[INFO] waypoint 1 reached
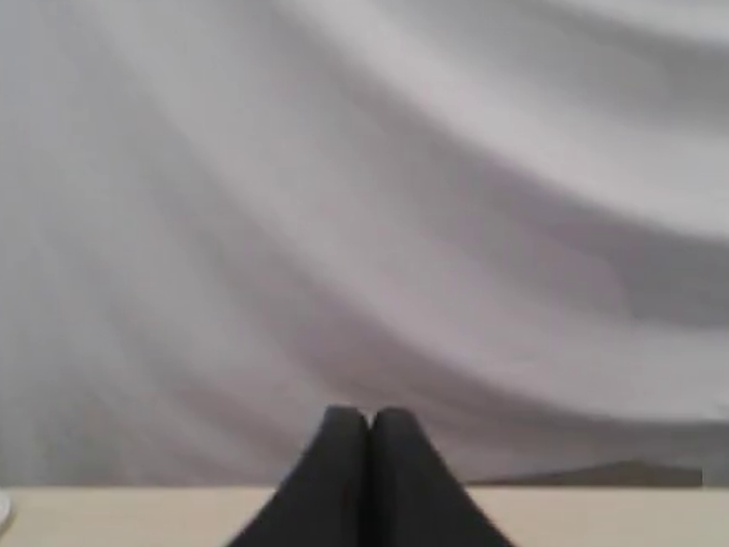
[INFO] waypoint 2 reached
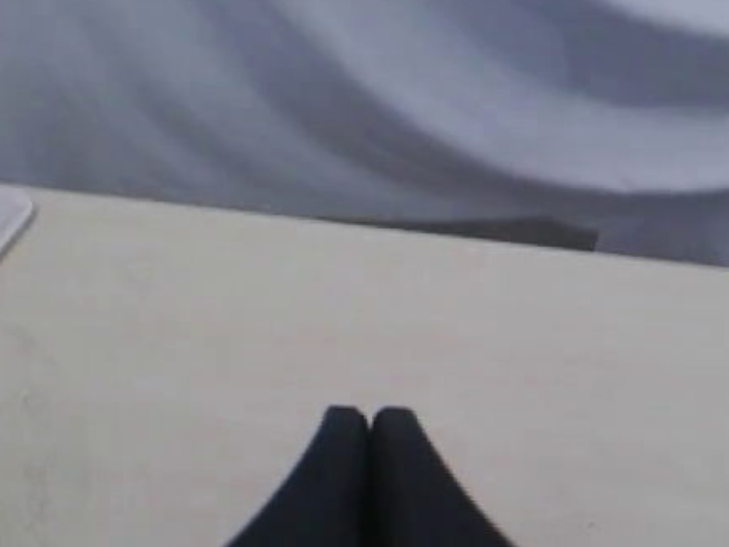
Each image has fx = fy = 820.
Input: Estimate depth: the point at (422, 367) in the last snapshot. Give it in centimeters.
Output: Looks like 69.5 cm.
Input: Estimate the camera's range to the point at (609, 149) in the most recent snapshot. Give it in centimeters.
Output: It's about 145.1 cm away.
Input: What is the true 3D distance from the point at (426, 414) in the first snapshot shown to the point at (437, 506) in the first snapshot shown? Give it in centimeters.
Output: Best guess: 122.7 cm.
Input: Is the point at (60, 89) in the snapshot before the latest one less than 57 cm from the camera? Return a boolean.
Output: false
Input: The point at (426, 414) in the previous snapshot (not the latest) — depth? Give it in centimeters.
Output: 129.7 cm.
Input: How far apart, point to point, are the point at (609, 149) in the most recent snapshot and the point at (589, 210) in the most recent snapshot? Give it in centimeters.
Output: I get 12.9 cm.
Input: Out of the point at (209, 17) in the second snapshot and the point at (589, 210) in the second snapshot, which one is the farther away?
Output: The point at (589, 210) in the second snapshot is the farther one.
